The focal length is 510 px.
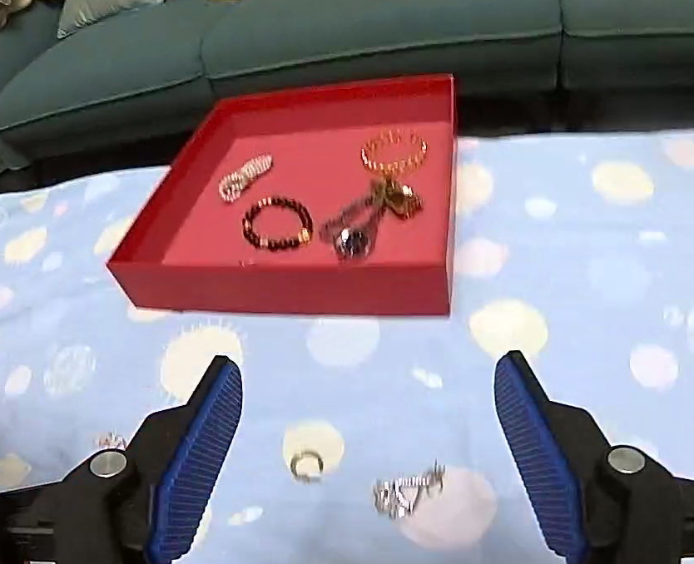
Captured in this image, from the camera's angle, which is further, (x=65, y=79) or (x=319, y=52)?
(x=65, y=79)

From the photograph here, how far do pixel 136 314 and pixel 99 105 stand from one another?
2.845ft

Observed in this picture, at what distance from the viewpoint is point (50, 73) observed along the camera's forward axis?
41.54 inches

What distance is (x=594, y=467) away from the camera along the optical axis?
76 millimetres

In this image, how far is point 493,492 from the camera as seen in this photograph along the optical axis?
0.231 m

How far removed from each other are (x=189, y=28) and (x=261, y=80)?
0.243 m

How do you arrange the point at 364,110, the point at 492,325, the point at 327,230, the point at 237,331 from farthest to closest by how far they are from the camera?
1. the point at 364,110
2. the point at 327,230
3. the point at 237,331
4. the point at 492,325

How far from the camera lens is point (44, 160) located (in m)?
1.369

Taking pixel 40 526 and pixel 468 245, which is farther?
pixel 468 245

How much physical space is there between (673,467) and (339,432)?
0.591ft

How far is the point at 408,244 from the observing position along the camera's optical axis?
364 mm

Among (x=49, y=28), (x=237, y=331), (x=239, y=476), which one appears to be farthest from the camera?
(x=49, y=28)

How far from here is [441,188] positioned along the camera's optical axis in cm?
39.9

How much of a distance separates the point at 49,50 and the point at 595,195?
1.438 metres

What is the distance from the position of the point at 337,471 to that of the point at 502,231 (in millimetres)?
200

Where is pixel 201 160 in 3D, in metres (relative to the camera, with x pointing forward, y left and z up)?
(0.462, 0.138, 0.113)

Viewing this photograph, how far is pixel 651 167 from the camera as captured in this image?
359 millimetres

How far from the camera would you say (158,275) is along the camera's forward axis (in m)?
0.337

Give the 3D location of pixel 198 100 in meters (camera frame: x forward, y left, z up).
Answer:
(0.993, 0.315, 0.374)

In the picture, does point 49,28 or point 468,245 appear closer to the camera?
point 468,245

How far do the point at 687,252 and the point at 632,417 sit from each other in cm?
13.7

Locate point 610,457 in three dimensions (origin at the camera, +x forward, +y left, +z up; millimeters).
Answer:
(75, -44, -31)

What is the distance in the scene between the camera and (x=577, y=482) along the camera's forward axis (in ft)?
0.242
